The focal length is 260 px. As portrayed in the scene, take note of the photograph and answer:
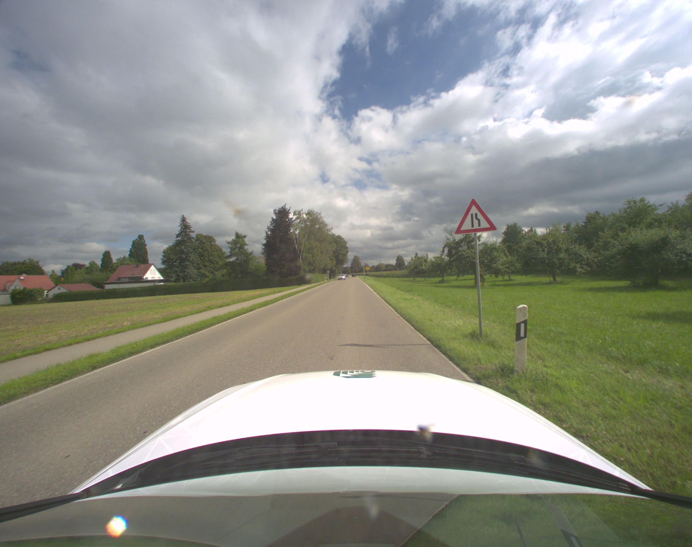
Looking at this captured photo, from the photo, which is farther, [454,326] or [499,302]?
[499,302]

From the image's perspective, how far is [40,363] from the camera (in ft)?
22.9

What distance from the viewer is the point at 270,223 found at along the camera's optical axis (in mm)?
64987

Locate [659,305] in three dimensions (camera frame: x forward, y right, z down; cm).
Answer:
(1098, 1308, 141)

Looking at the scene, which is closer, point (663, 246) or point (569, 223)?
point (663, 246)

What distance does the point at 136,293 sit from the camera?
6917cm

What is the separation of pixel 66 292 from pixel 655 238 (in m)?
116

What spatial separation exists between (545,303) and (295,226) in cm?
5939

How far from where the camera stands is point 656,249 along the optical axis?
1947 cm

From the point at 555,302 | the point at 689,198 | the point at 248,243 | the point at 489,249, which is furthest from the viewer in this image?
the point at 248,243

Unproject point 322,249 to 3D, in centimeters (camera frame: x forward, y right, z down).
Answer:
(7782, -839, -675)

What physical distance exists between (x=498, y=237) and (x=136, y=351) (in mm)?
29108

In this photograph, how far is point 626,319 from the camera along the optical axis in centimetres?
818

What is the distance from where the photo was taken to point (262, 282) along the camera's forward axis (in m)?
64.2

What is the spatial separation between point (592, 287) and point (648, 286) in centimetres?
326

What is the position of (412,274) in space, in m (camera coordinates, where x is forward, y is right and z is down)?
(60.46, 14.33, 0.67)

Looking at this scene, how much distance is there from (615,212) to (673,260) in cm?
3630

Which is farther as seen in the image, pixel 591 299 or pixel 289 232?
pixel 289 232

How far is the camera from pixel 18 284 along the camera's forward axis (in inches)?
3108

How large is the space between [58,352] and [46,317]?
27704mm

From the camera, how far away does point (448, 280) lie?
3906cm

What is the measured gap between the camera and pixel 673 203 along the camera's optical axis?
34300 millimetres

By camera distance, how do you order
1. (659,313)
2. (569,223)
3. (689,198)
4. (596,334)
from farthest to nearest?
(569,223) > (689,198) > (659,313) > (596,334)
